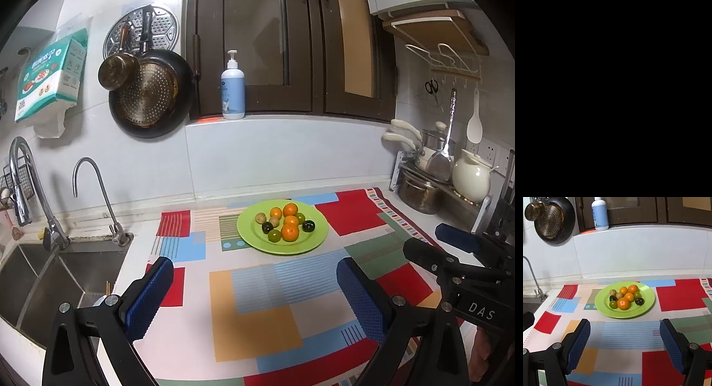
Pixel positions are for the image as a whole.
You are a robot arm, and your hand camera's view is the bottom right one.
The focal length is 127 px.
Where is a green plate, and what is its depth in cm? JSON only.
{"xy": [645, 307], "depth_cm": 40.9}
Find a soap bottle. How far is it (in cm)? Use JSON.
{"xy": [599, 213], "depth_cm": 44.2}
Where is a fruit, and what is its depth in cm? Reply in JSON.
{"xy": [626, 297], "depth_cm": 45.1}
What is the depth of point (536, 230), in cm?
43.8
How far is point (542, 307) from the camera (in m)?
0.482
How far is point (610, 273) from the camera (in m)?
0.573
